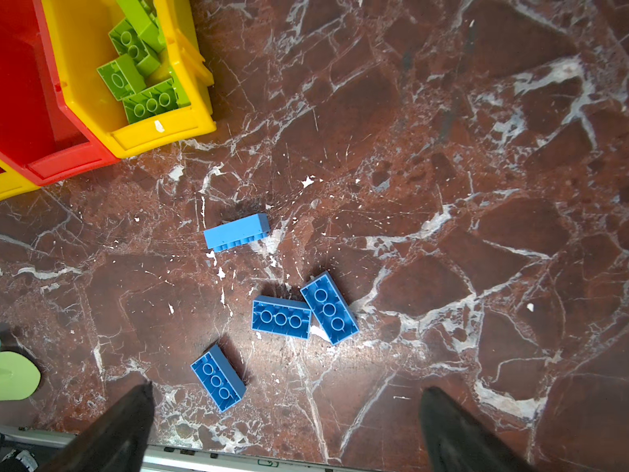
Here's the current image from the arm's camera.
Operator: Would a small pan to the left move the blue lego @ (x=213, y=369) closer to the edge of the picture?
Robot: No
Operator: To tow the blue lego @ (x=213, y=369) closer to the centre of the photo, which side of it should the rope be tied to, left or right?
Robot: Right
